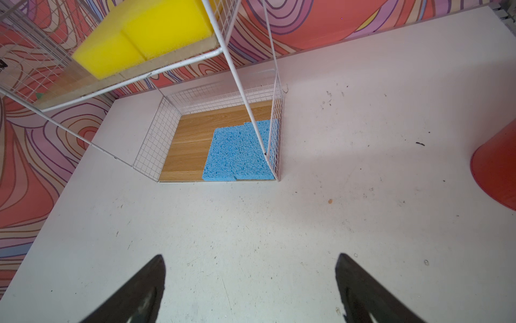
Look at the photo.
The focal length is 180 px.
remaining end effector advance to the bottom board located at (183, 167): 32 centimeters
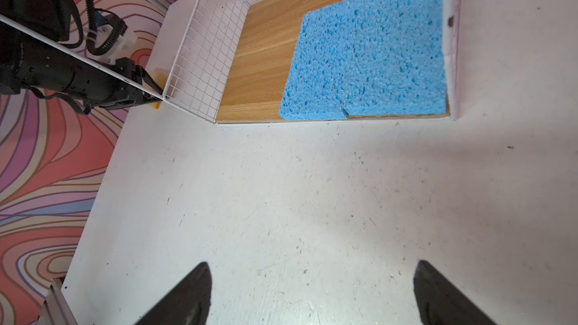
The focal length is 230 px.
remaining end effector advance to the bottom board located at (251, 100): 23 centimeters
